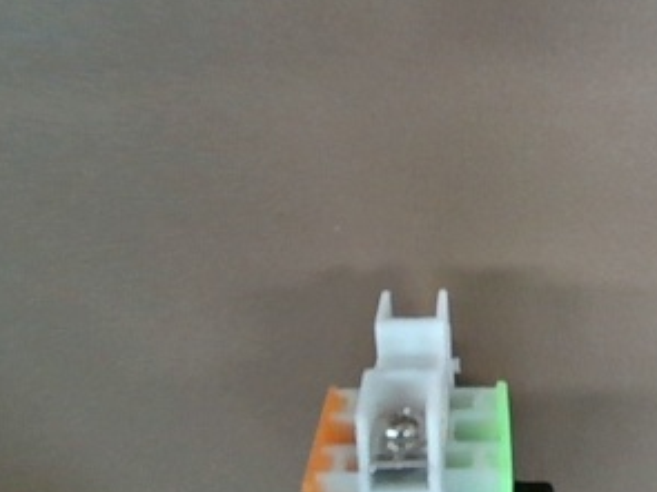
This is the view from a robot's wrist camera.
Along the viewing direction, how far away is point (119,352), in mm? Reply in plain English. Along the camera's viewing axis, point (119,352) is 167 mm out.
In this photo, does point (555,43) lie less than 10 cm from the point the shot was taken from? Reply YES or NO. NO
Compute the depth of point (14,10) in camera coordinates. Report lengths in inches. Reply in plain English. From where the picture was taken, point (14,10) is about 5.5 in away.
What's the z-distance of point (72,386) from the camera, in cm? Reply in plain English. The z-distance from the camera to point (72,386) is 17.3 cm.
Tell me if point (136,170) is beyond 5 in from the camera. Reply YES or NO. YES
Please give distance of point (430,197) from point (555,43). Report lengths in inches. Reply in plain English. The distance of point (430,197) from point (555,43) is about 1.3 in.
